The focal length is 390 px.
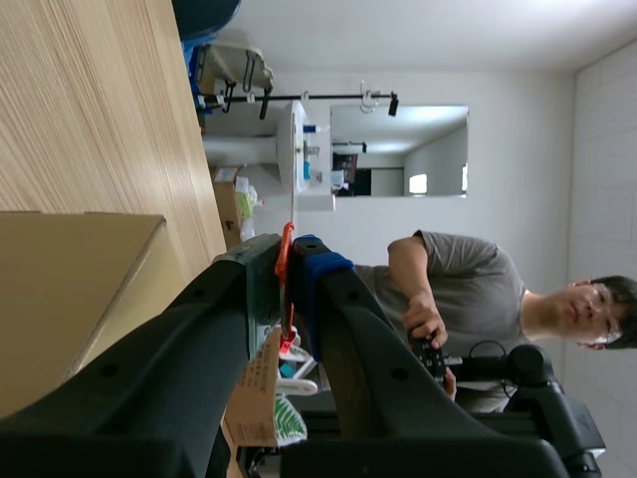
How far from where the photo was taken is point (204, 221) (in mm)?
556

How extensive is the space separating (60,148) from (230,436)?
59.4cm

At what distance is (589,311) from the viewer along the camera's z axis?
0.92m

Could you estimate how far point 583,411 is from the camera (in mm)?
843

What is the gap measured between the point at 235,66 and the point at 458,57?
126.9cm

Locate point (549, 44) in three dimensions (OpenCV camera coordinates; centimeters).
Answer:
(121.2, -103.3, 206.0)

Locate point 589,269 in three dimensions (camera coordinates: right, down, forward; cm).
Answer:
(165.1, 20.4, 238.9)

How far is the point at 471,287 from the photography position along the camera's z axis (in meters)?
1.02

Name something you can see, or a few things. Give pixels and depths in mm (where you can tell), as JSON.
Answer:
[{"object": "grey shirt", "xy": [454, 289], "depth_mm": 1029}, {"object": "thin orange-red strip", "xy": [283, 261]}]

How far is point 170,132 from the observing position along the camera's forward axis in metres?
0.43

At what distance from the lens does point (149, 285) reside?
6.45 inches

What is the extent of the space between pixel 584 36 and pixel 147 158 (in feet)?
7.84

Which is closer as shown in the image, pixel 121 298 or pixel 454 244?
pixel 121 298

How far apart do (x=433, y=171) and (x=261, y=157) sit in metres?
1.21

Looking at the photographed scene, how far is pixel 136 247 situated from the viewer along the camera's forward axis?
0.16 m

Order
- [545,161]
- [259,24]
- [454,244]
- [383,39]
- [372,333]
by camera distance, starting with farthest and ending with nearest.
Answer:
[545,161] → [383,39] → [259,24] → [454,244] → [372,333]

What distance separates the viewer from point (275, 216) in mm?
2417

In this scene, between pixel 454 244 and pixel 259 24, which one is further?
pixel 259 24
